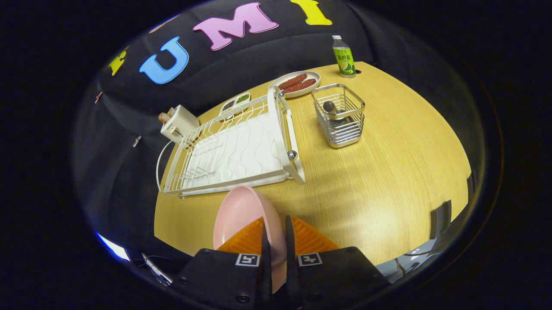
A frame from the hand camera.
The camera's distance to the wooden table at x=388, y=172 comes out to 188 mm.
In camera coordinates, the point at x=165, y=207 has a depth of 416 mm.
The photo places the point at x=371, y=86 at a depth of 321 mm.
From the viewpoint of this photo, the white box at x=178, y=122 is 428 mm away.
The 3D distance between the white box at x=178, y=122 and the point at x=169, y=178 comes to 261 mm.
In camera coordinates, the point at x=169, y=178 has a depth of 333 mm.
